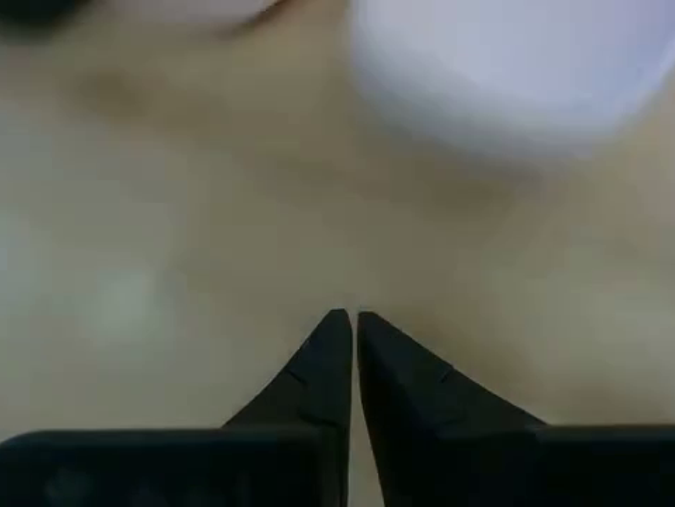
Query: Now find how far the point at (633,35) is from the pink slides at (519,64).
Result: 3.0cm
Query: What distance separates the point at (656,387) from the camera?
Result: 11.2cm
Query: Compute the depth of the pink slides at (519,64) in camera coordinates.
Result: 13.2cm
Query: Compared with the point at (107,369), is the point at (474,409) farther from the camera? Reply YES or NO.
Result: NO
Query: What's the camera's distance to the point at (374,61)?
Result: 14.1cm
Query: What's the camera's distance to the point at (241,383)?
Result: 13.2cm
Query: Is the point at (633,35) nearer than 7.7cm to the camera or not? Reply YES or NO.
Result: NO
